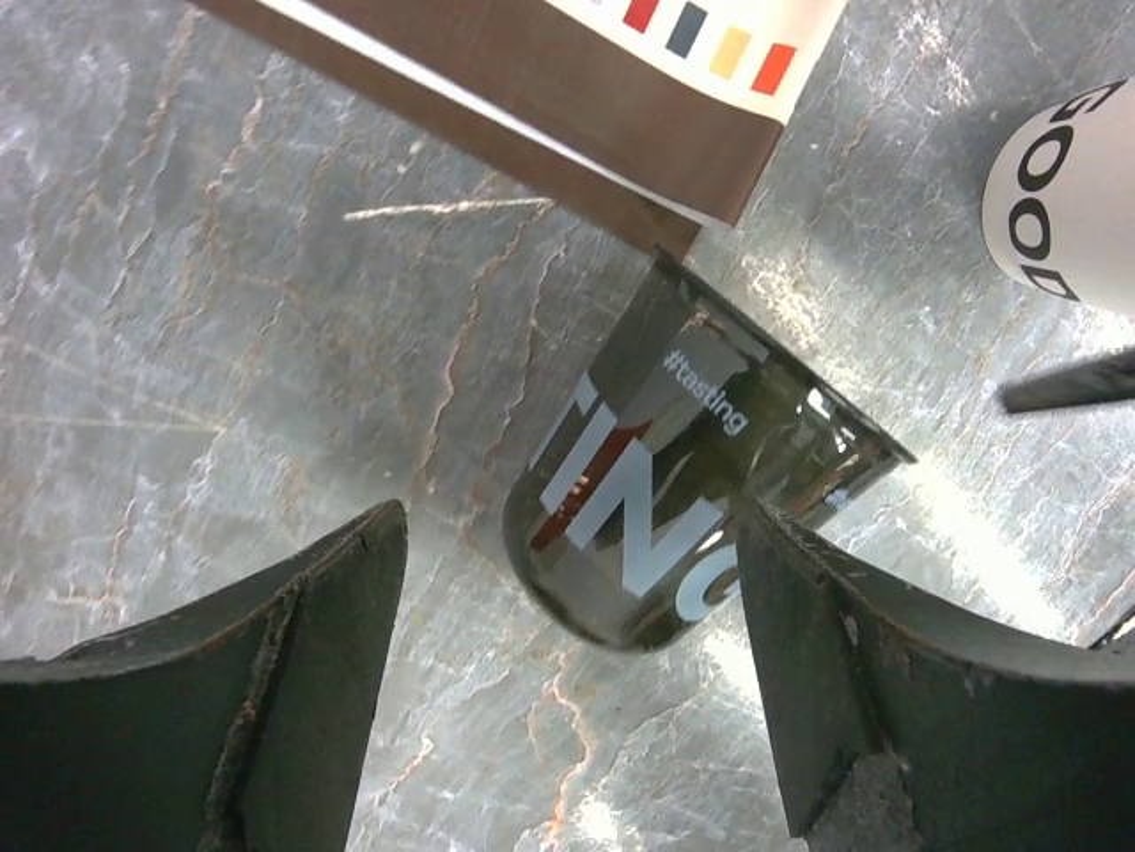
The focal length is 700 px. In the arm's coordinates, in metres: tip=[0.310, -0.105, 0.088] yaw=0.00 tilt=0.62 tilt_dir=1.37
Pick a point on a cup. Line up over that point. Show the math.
Cup: pixel (696, 412)
Going straight down, the gripper lands at: (552, 465)
Error right in the image ≈ 0.030 m
Error up in the image ≈ 0.019 m
Image right, in the arm's axes = (cos(yaw), sin(yaw)) = (cos(0.00), sin(0.00)) = (1.000, 0.000)
Image up, in the arm's axes = (-sin(yaw), cos(yaw)) = (0.000, 1.000)
Move = error right × image right + error up × image up = 0.030 × (1.000, 0.000) + 0.019 × (0.000, 1.000) = (0.030, 0.019) m
Target = tip + move = (0.310, -0.105) + (0.030, 0.019) = (0.340, -0.086) m
Distance to move = √(0.030² + 0.019²) = 0.036 m
Lined up already (within 0.02 m)? 0.036 ≥ 0.02, so no
